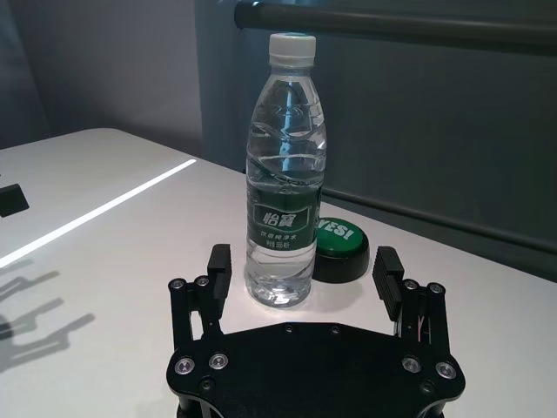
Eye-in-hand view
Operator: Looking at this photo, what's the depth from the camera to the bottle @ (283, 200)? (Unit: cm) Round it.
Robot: 26 centimeters
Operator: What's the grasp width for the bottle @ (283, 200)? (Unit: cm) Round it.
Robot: 6 centimeters
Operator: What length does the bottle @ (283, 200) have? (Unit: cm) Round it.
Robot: 23 centimeters
